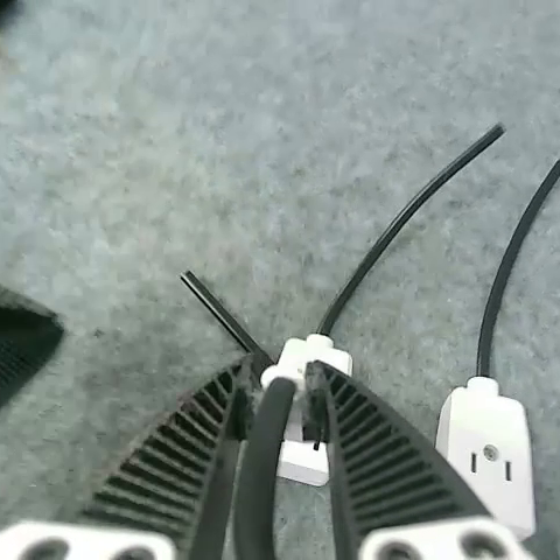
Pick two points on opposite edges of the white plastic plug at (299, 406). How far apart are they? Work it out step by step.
Physical size ≈ 5.4 cm
Opposite edges: (284, 477), (315, 334)
Size in pixels = √((315 - 284)² + (477 - 334)²) = 146 px
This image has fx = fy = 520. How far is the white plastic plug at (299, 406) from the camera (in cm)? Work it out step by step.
Depth = focal length · physical size / size in pixels = 520 · 5.4 / 146 = 19.2 cm
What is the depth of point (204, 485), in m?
0.087
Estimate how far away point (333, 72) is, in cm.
30.5
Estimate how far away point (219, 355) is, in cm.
22.5
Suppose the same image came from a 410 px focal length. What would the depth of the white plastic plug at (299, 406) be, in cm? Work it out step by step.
Depth = focal length · physical size / size in pixels = 410 · 5.4 / 146 = 15.2 cm
